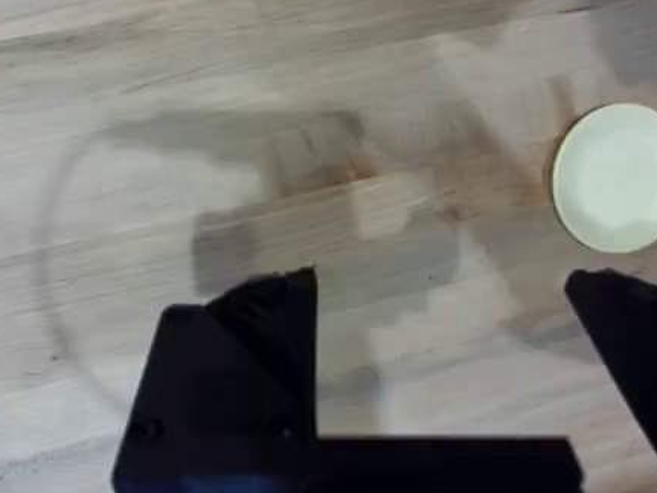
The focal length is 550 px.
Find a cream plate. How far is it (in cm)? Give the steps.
Pixel: (621, 170)
Opposite edges: (620, 104), (620, 252)
Size in pixels = 252 - 104 = 148 px
True size ~ 11.4 cm
Distance from the camera = focal length * true size / size in pixels = 550 * 11.4 / 148 = 42.4 cm
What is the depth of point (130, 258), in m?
0.39
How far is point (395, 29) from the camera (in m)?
0.40
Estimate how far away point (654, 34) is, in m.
0.43
